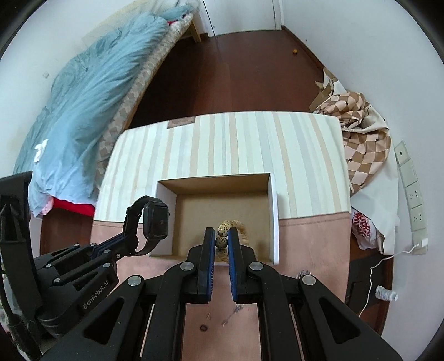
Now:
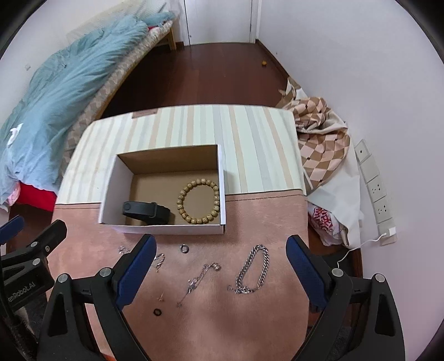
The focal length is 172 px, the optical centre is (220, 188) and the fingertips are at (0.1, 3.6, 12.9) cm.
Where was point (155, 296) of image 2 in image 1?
[203, 314]
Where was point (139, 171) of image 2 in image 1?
[183, 192]
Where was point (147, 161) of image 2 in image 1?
[192, 185]
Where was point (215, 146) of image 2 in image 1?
[267, 175]
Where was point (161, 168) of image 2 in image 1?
[207, 191]
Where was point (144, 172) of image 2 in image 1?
[188, 193]
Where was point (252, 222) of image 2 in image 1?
[300, 248]
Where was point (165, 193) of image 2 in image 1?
[213, 217]
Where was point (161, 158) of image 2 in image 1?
[207, 183]
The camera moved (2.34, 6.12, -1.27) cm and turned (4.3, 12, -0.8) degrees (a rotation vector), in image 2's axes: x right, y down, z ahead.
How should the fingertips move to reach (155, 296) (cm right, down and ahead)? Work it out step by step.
Same point in image 1: (203, 314)
Lens distortion: too large to triangulate
Depth ≈ 22.0 cm
Right of the camera ≈ -10.3 cm
Down from the camera ≈ 17.1 cm
From the fingertips = (right, down, depth) - fingertips = (-10.3, 17.1, 22.0) - (0.1, 3.6, 12.9) = (-10.4, 13.5, 9.1) cm
Is that point where the fingertips would close? no
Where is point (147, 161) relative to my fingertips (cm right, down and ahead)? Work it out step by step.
Same point in image 1: (192, 185)
Lens distortion: too large to triangulate
Depth ≈ 27.2 cm
Right of the camera ≈ -12.5 cm
Down from the camera ≈ -4.7 cm
From the fingertips = (right, down, depth) - fingertips = (-12.5, -4.7, 27.2) - (0.1, 3.6, 12.9) = (-12.6, -8.3, 14.3) cm
Is that point where the fingertips would close? no
